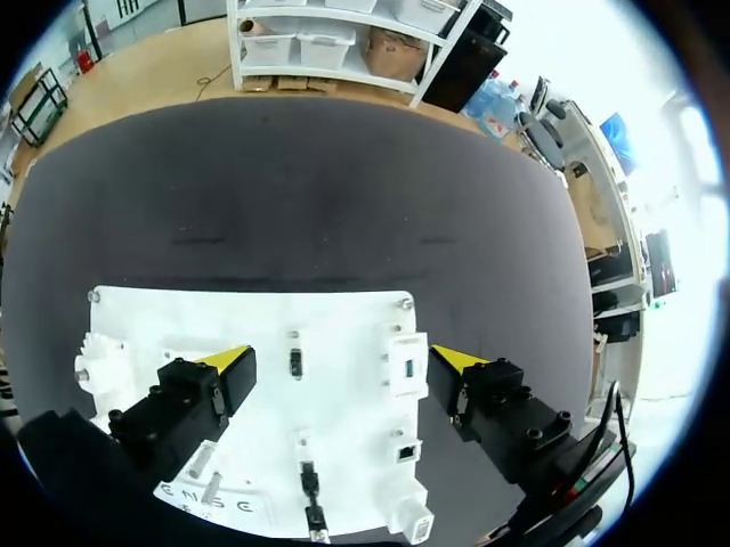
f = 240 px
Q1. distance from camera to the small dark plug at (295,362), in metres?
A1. 0.147 metres

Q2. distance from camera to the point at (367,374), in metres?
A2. 0.168 metres

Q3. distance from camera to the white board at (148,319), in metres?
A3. 0.136 metres

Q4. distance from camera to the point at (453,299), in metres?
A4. 0.208 metres

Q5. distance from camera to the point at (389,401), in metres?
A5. 0.165 metres

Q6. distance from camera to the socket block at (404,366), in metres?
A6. 0.154 metres

